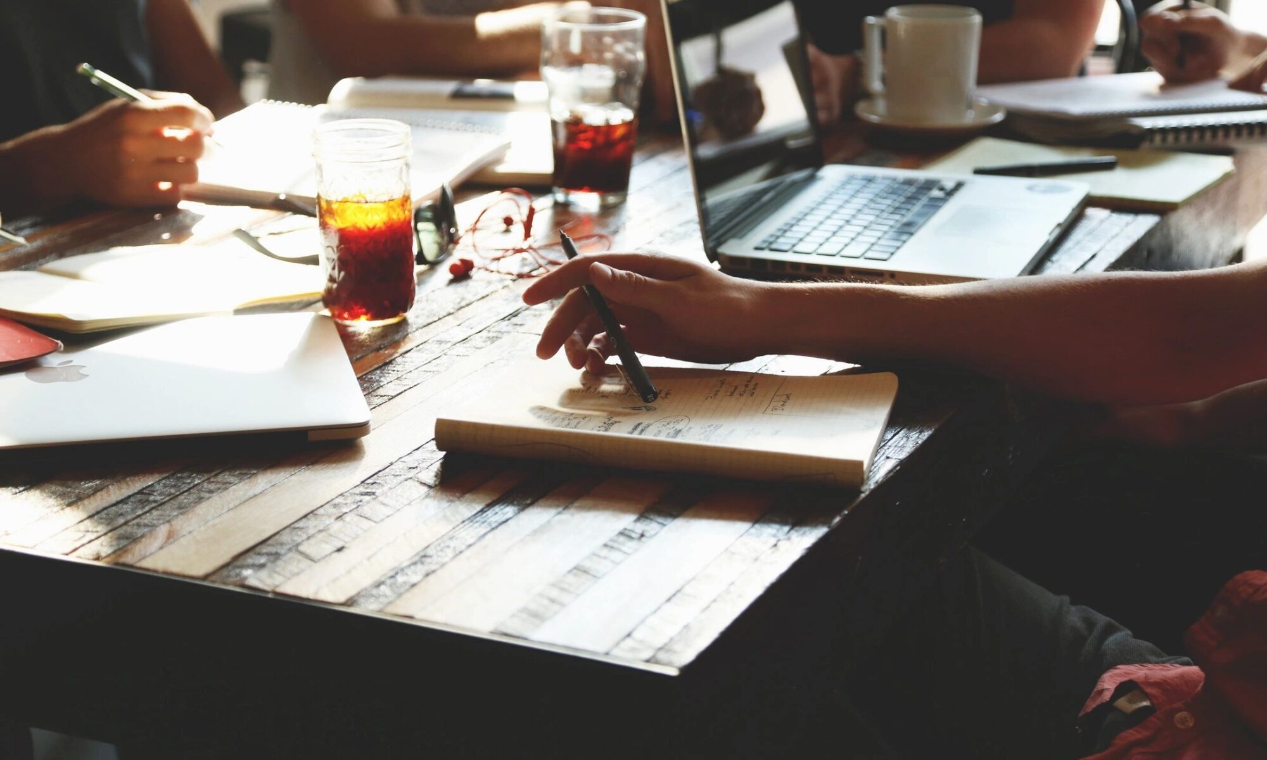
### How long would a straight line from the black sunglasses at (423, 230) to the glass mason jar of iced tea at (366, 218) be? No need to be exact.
About 5 inches apart.

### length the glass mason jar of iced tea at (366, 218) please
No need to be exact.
It's about 5 inches long.

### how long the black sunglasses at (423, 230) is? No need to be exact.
I'd put the black sunglasses at (423, 230) at 6 inches.

